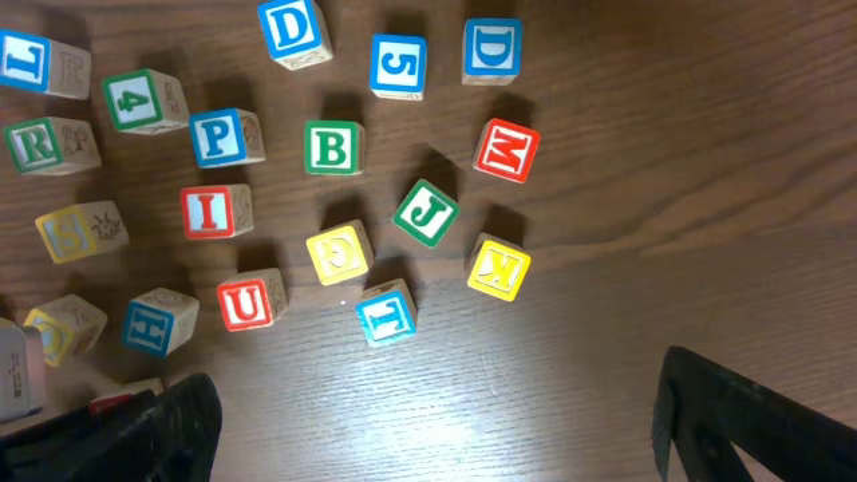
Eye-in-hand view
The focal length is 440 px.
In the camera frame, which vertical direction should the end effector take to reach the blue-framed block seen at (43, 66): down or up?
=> Up
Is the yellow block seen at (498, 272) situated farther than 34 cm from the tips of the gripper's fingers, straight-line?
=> No
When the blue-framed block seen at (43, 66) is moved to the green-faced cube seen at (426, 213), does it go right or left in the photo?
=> Right
